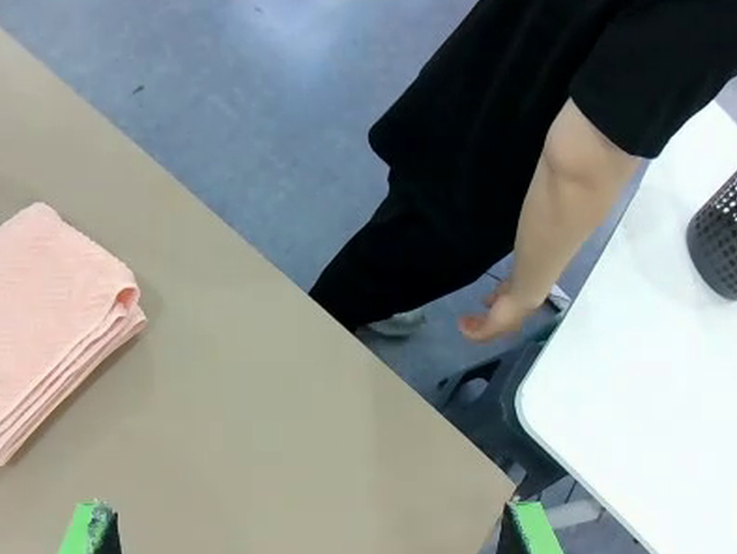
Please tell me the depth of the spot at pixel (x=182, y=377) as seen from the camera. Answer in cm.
74.7

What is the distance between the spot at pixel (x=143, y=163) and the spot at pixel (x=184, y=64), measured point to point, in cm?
137.4

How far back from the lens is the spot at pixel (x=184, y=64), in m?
2.083

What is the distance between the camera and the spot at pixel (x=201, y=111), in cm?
201.7

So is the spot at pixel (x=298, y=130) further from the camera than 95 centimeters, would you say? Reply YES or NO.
YES.

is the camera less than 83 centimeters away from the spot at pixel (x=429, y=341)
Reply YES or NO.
NO.

